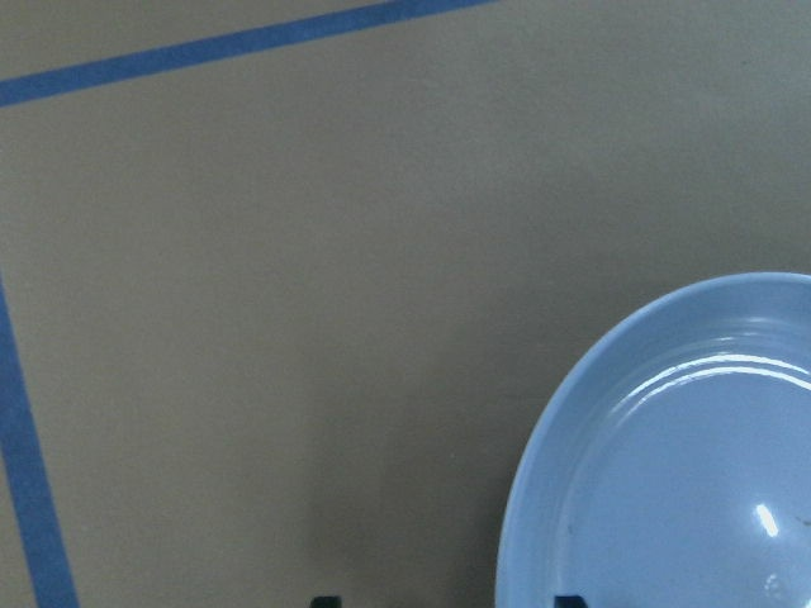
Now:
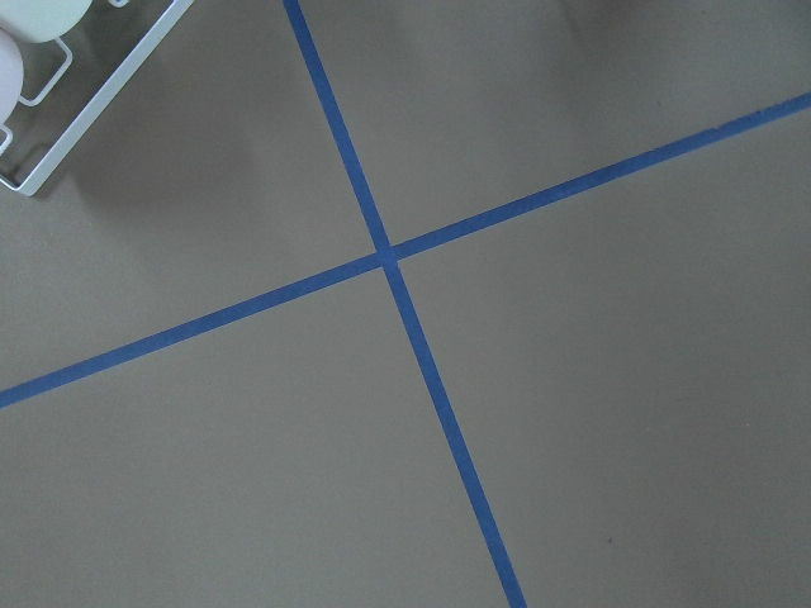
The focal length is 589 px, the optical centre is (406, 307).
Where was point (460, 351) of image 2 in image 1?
[80, 298]
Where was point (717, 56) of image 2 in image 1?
out of view
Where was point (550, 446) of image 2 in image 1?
[256, 498]
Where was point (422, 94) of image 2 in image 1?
out of view
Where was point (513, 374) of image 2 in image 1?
[190, 346]
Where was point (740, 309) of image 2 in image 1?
[617, 243]
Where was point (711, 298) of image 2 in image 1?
[567, 222]
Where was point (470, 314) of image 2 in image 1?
[111, 228]
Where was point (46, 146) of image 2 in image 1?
out of view
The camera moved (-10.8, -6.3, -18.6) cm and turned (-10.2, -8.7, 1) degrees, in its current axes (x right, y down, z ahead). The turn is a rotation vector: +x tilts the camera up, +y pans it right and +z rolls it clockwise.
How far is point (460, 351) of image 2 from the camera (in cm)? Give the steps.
Same point in image 1: (80, 298)
Lens distortion: small
With the camera's turn undone = (80, 298) rotated by (10.2, 8.7, -1) degrees = (183, 200)
Parallax in x = 183 - 460 = -277 px
Pixels from centre = 183 - 406 = -223 px
Depth = (focal length × move right - pixels from centre × move ahead) / parallax = (589 × (-10.8) - (-223) × (-18.6)) / (-277) = (-6361.2 - 4147.8) / (-277) = -10509 / (-277) = 37.9 cm
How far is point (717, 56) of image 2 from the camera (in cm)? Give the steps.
Same point in image 1: out of view, so can't triangulate
Depth ≈ 39.2 cm
